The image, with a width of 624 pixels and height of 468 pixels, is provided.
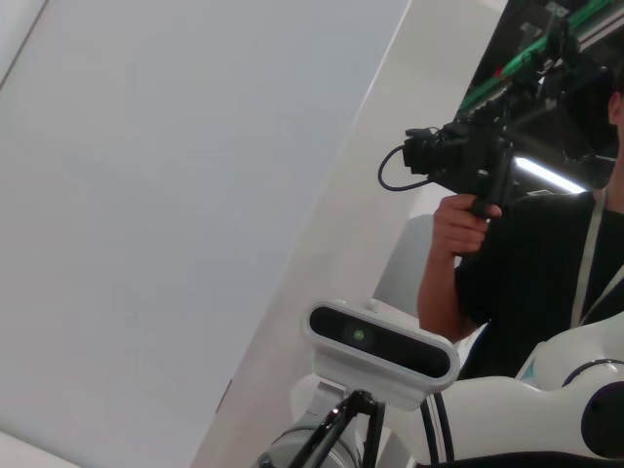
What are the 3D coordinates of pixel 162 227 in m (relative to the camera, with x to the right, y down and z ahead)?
(-0.165, -0.010, 0.684)

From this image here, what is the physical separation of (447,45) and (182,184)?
41.39 inches

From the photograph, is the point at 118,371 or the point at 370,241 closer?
the point at 118,371

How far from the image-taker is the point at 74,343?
672mm

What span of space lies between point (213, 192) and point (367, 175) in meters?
0.792

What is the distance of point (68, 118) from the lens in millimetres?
666

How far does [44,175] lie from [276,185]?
257mm

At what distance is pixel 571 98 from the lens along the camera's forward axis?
1.057m

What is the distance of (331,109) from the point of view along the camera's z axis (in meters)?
0.711

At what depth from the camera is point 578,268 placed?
83.4 cm

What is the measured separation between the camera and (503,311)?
0.904 m

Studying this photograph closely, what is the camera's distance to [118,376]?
680mm

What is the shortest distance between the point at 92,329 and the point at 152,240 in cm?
12.0

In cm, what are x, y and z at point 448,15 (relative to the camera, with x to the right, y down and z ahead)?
(36.4, -56.4, 152.2)

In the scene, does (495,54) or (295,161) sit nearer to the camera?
(295,161)

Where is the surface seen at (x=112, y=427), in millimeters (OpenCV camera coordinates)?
(-219, 217, 681)

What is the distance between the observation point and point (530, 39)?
12.347 feet

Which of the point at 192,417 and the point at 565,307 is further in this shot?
the point at 565,307

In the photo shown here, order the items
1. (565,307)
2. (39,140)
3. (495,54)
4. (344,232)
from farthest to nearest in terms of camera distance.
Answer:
(495,54) > (344,232) > (565,307) > (39,140)

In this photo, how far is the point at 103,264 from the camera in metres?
0.675

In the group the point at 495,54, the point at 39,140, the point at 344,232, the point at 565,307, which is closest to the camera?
the point at 39,140

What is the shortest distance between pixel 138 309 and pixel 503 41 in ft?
12.532

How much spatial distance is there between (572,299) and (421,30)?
903mm
